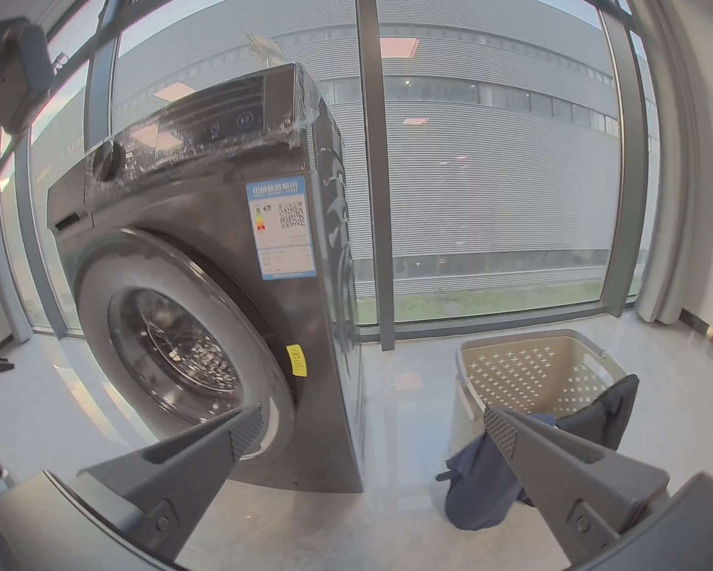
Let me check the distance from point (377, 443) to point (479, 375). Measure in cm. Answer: 37.1 cm
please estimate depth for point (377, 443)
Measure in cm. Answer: 64.8 cm
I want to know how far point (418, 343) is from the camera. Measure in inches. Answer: 43.4 in
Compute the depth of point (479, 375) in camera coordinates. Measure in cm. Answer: 55.5 cm
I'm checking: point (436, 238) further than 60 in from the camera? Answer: No
